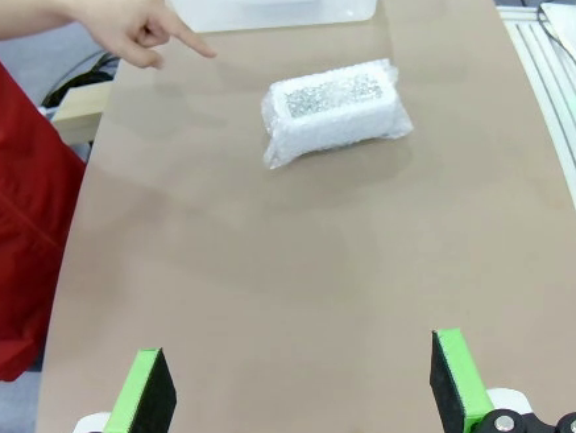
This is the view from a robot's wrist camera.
The estimated depth of the bubble-wrapped clock at pixel x=334, y=111 from the camera is 20.4 inches.
The camera sees the spot at pixel x=175, y=305 at a depth of 19.1 inches.
The spot at pixel x=314, y=338 appears at a camera distance of 17.7 inches.
The depth of the spot at pixel x=385, y=359 is 17.0 inches.
A string stretched from the spot at pixel x=314, y=338 to the bubble-wrapped clock at pixel x=334, y=111 would measure 9.6 inches.
